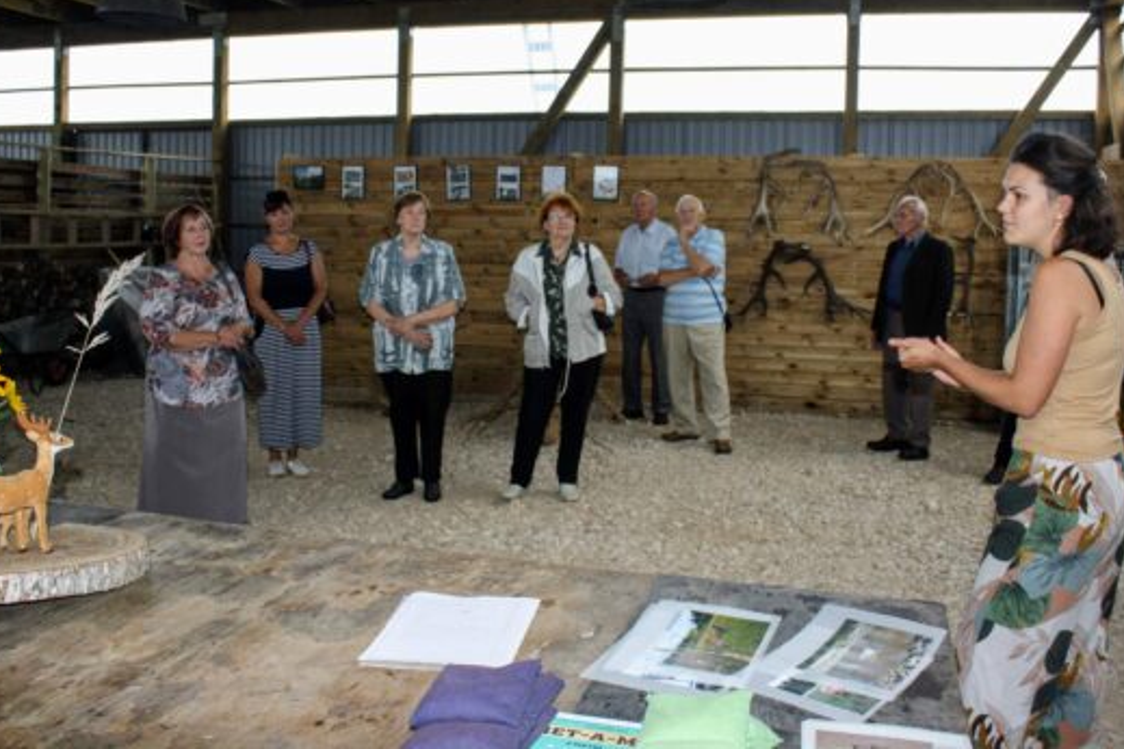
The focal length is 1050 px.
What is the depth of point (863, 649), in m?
1.732
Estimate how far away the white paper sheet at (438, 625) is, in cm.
180.8
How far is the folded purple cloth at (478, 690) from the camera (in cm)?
147.4
